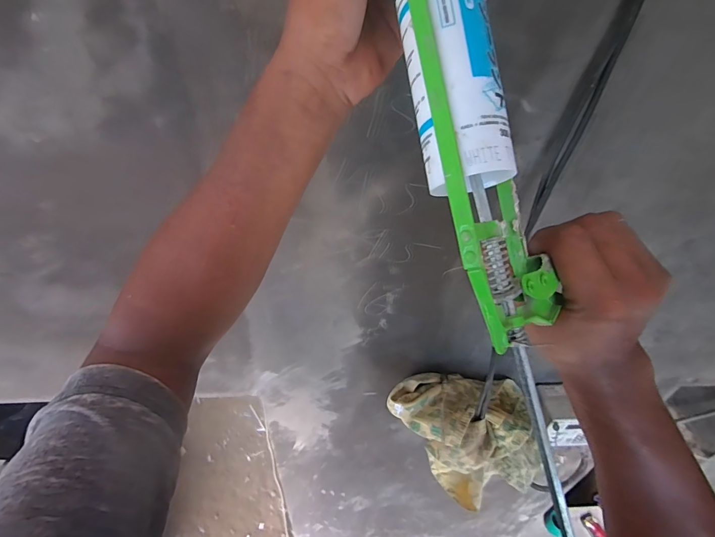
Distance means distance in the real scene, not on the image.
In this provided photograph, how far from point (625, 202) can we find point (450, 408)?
39.4 centimetres

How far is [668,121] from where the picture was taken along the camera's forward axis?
1.328ft

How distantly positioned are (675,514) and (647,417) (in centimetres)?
7.6

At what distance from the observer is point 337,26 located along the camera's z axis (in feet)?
0.716

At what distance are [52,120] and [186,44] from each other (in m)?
0.169

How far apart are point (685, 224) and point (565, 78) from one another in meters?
0.299

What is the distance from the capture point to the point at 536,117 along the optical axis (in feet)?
1.313

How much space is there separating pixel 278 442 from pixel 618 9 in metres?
0.911

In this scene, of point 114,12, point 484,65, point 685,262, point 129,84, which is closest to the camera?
point 484,65

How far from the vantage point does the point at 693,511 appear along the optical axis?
0.271 metres

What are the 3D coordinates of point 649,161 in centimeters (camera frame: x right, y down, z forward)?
(34.8, -12.7, 43.4)

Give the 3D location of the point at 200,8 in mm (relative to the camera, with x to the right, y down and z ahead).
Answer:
(-140, -231, 325)

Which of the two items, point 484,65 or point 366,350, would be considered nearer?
point 484,65

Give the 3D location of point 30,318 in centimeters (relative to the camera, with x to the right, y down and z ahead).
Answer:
(-50.9, 7.8, 56.7)

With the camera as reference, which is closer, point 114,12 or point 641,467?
point 641,467

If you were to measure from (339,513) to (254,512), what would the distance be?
151.8cm

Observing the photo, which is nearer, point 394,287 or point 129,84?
point 129,84

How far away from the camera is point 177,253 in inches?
10.35

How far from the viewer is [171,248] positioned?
0.862 feet

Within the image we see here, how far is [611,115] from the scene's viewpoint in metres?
0.394

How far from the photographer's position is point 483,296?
0.193m

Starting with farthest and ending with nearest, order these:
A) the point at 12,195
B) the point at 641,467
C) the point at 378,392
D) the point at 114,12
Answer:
the point at 378,392, the point at 12,195, the point at 114,12, the point at 641,467

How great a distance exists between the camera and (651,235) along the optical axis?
1.649 feet
